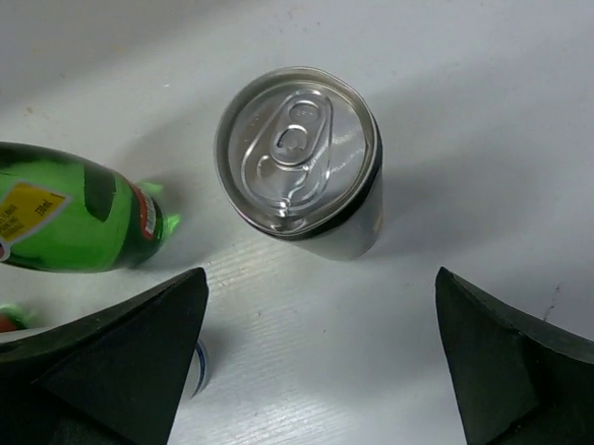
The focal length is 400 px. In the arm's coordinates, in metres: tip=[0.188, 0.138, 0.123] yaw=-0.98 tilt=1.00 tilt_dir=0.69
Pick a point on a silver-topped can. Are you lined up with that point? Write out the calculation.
Silver-topped can: pixel (297, 154)
Where the gripper would land, going straight down: (353, 282)
Error right in the picture ≈ -0.001 m
Error up in the picture ≈ 0.039 m
Picture right, in the arm's axes = (cos(yaw), sin(yaw)) = (cos(-0.98), sin(-0.98)) = (0.557, -0.830)
Picture up, in the arm's axes = (-sin(yaw), cos(yaw)) = (0.830, 0.557)
Move = error right * picture right + error up * picture up = -0.001 * (0.557, -0.830) + 0.039 * (0.830, 0.557) = (0.032, 0.023) m
New position = tip + move = (0.188, 0.138) + (0.032, 0.023) = (0.220, 0.161) m
Length of the move = sqrt(0.032^2 + 0.023^2) = 0.039 m
Lined up (within 0.02 m)? 0.039 >= 0.02, so no
